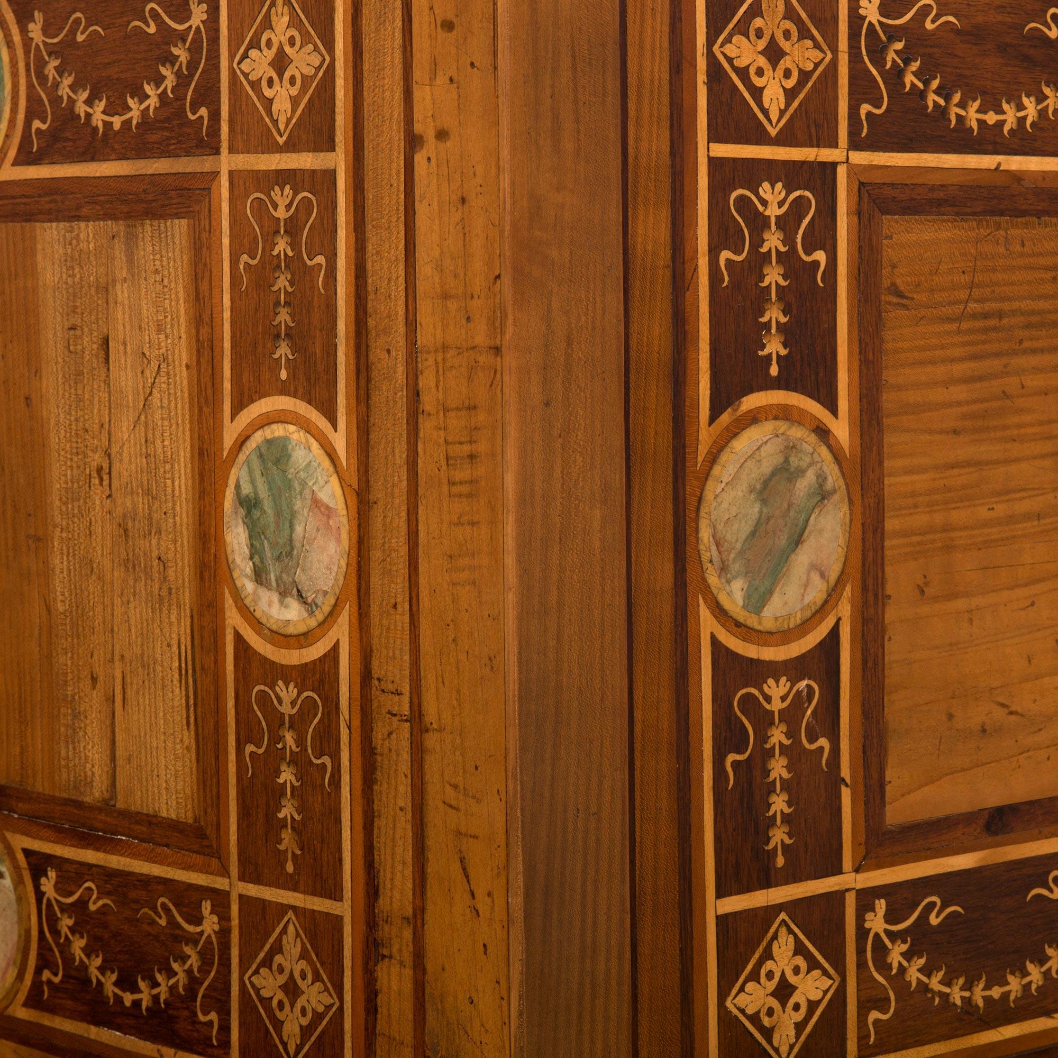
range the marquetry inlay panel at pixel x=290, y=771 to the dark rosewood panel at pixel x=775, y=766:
7.4 inches
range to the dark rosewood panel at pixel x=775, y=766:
26.7 inches
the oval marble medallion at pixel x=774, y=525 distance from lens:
26.7 inches
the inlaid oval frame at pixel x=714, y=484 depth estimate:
26.1 inches
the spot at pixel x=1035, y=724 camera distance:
29.0 inches
